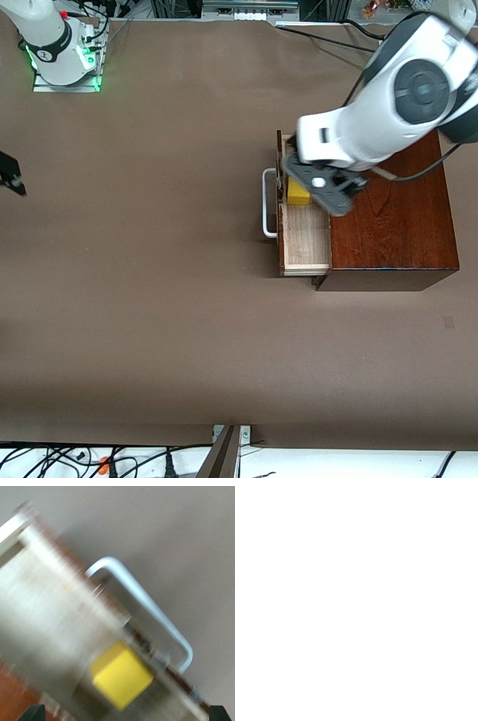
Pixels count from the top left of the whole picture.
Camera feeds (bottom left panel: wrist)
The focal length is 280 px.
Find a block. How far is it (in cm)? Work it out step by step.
Pixel: (121, 676)
Edge pixels: (100, 654), (138, 695)
Apparent size = √((138 - 100)² + (695 - 654)²) = 56 px
Real size ≈ 6.1 cm
Depth = focal length · real size / apparent size = 280 · 6.1 / 56 = 30.5 cm
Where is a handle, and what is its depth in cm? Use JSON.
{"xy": [144, 606], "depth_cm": 47.5}
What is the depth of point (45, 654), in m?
0.309
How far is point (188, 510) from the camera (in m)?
0.477
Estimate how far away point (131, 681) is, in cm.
30.0
